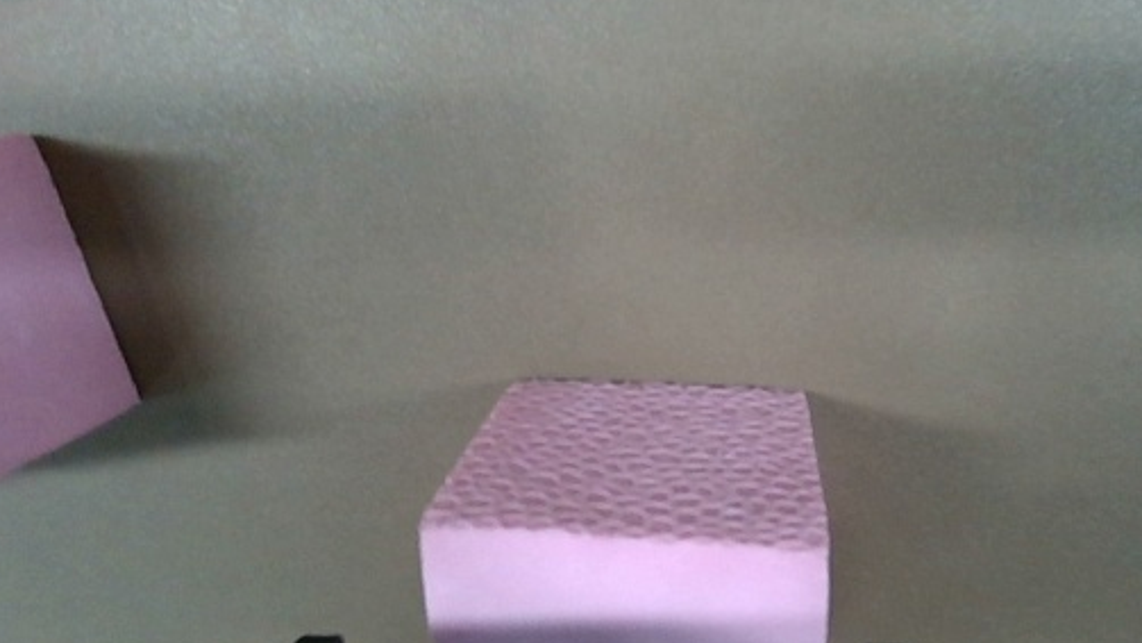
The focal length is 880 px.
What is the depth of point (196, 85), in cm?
17.0
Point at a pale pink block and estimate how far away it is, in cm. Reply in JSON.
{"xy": [26, 364], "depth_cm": 16.6}
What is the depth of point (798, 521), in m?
0.13
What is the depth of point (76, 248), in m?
0.18
